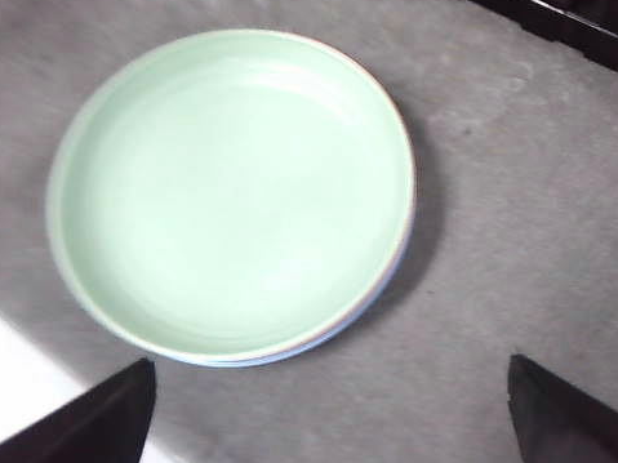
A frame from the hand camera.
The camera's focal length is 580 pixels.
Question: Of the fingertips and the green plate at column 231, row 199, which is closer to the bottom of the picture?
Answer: the fingertips

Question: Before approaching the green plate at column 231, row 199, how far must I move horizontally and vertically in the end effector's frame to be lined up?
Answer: 61 millimetres to the left, then 35 millimetres down

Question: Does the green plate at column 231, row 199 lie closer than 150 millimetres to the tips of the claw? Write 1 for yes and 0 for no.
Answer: 0

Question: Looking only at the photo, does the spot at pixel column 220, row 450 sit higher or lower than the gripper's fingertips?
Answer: lower

